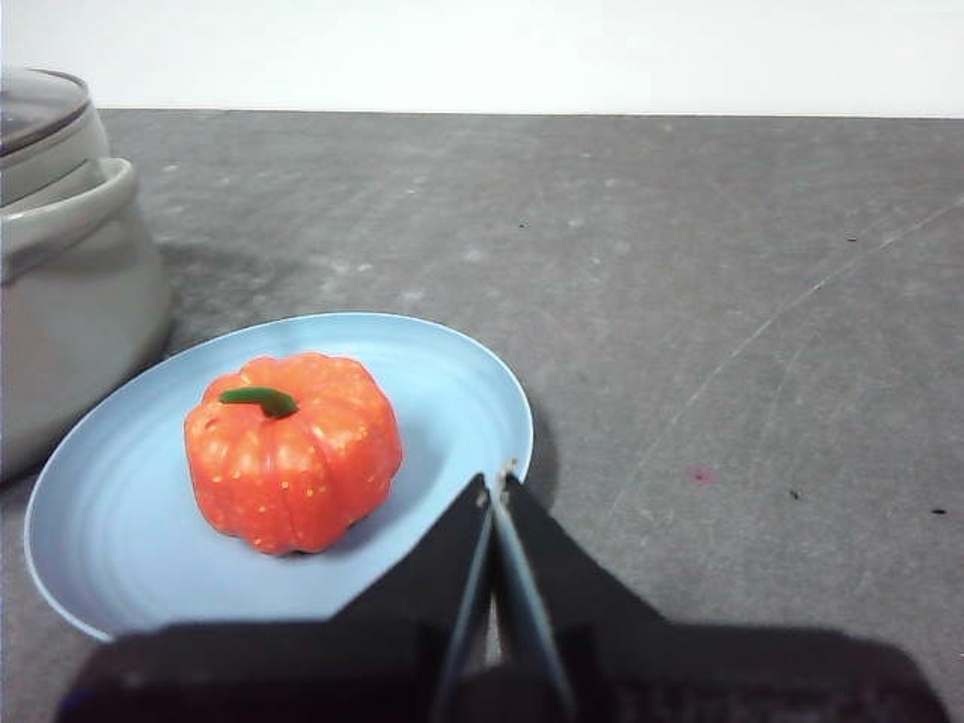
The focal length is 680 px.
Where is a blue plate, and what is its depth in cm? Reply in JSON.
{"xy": [125, 558], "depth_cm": 26.4}
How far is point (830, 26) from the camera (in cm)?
62.3
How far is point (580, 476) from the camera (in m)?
0.291
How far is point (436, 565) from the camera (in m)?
0.091
